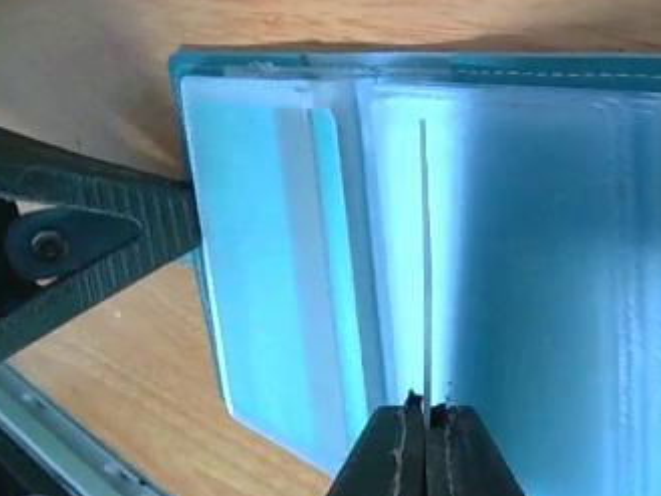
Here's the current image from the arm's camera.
Quick one: depth of the surface at (137, 117)? Use inches.
9.5
Quick one: depth of the surface at (360, 89)? Use inches.
6.1
Quick one: depth of the surface at (25, 254)? Use inches.
8.7
Quick one: depth of the surface at (390, 87)? Use inches.
5.8
